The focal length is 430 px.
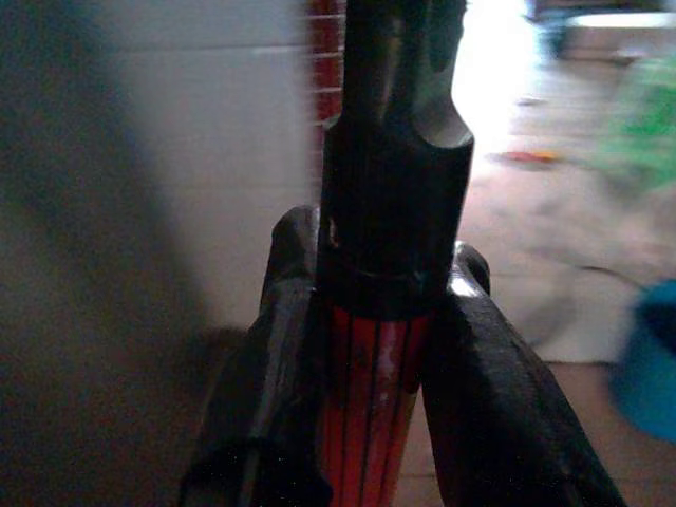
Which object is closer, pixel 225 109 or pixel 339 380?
pixel 339 380

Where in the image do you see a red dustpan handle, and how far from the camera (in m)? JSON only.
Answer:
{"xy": [371, 400], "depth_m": 0.081}

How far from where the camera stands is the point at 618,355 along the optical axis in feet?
3.042

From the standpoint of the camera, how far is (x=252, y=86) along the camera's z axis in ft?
2.092

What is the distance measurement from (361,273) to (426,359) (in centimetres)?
2.4

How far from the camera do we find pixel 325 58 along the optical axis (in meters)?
0.603

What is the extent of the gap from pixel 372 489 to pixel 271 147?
65.5cm

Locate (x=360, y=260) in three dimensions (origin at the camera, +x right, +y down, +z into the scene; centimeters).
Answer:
(0.3, 0.1, 6.7)

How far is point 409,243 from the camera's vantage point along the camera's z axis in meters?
0.065

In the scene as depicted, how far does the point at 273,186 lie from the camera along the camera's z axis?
2.479 feet

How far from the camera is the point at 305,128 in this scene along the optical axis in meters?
0.673

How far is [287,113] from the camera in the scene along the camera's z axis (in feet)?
2.167

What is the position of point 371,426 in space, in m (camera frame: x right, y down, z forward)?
(0.006, 0.034, 0.085)

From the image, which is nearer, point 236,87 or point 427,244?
point 427,244

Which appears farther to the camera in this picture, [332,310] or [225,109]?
[225,109]

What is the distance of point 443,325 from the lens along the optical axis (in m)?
0.075

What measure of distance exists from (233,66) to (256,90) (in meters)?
0.044

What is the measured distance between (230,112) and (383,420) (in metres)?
0.659
